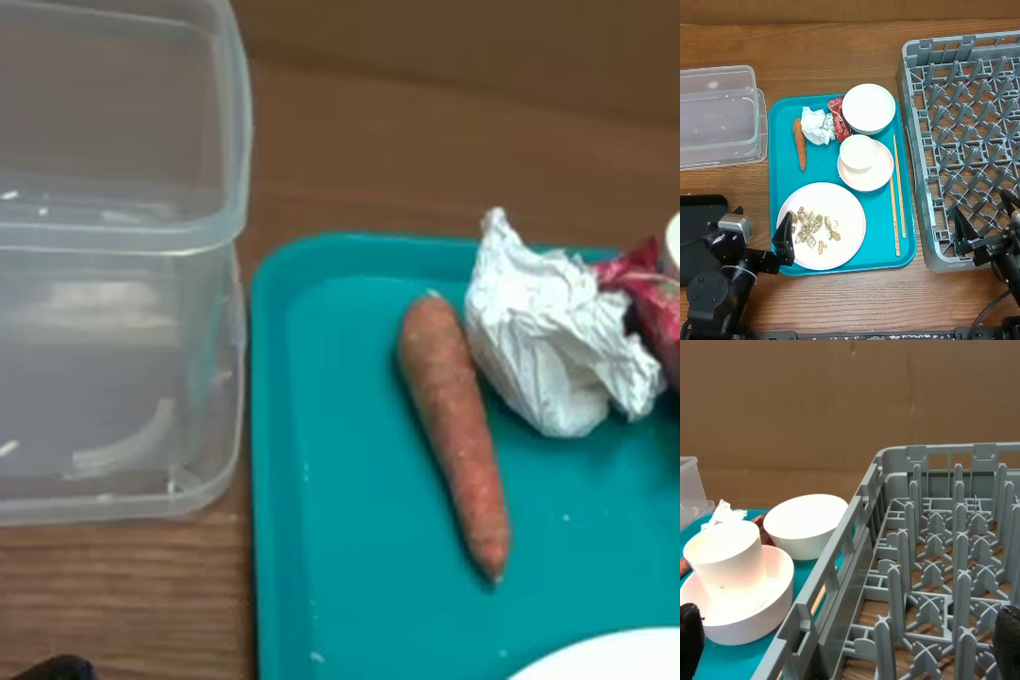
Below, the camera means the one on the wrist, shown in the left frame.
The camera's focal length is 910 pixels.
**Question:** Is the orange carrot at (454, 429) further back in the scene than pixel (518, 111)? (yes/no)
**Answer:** No.

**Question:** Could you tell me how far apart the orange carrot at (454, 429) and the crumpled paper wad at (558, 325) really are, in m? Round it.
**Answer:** They're about 0.05 meters apart.

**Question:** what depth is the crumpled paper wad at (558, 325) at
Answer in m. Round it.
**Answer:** I'd say 0.32 meters.

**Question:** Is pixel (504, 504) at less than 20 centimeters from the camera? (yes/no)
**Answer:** No.

